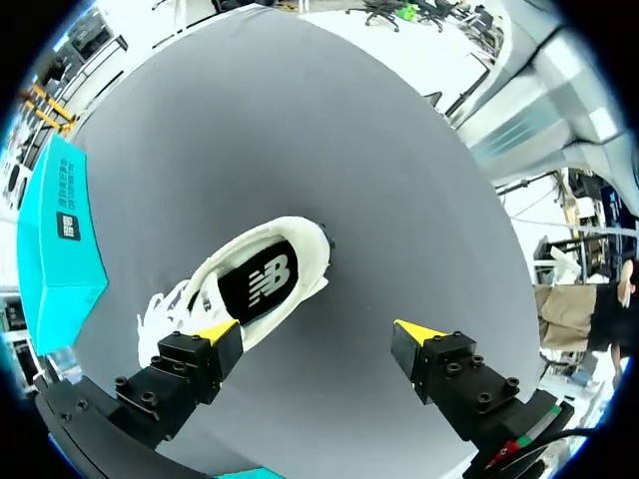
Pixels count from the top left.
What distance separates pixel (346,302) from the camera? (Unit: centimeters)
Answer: Estimated at 24.7 cm.
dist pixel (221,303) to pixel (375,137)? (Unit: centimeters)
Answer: Around 29.1 cm, point to point.
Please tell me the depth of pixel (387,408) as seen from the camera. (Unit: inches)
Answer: Roughly 9.3 in.
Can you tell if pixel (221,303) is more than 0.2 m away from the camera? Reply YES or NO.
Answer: NO
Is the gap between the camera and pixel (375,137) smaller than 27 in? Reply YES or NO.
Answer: YES
